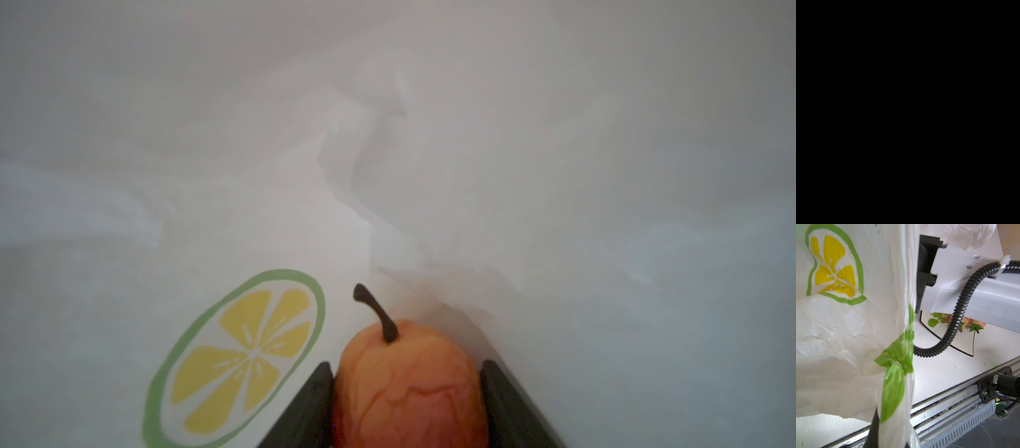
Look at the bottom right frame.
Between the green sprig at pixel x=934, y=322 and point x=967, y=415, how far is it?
Around 11.5 in.
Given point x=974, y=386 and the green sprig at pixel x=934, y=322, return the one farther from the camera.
Point x=974, y=386 is more distant.
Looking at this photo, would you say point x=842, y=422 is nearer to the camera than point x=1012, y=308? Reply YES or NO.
NO
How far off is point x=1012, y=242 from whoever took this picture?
Looks like 26.9 in.
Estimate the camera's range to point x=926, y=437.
It's about 13.2 in away.
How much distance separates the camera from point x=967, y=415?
Around 16.6 in.
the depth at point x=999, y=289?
Around 5.1 in.
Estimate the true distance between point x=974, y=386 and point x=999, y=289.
Somewhere around 15.8 in.
